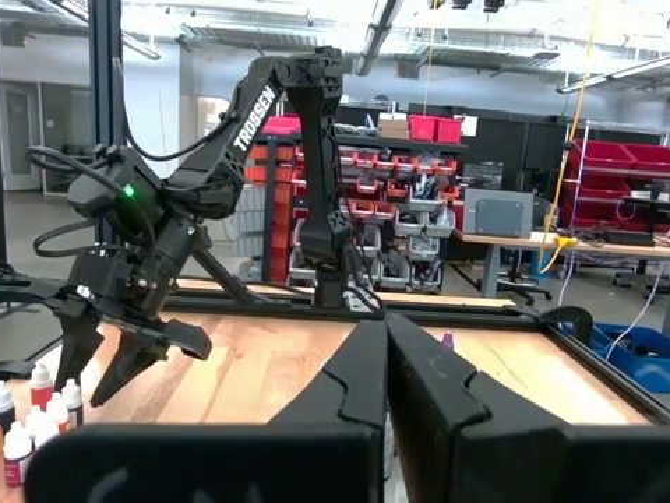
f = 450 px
If I'm looking through this camera, how far away is point (13, 319)?
Answer:
267cm
What depth would a depth sensor at the camera report for point (637, 193)?
Answer:
363cm
camera to point (23, 363) distance pls
Answer:
52cm
Need depth of point (628, 390) from the camera.
Answer:
55cm
Estimate how far from the lens point (444, 464) is.
Answer:
6cm
Distance from camera to point (570, 343): does it exceed 200cm?
Answer:
no
Please tell me the depth of point (612, 193) as seen from the camera.
Answer:
364cm
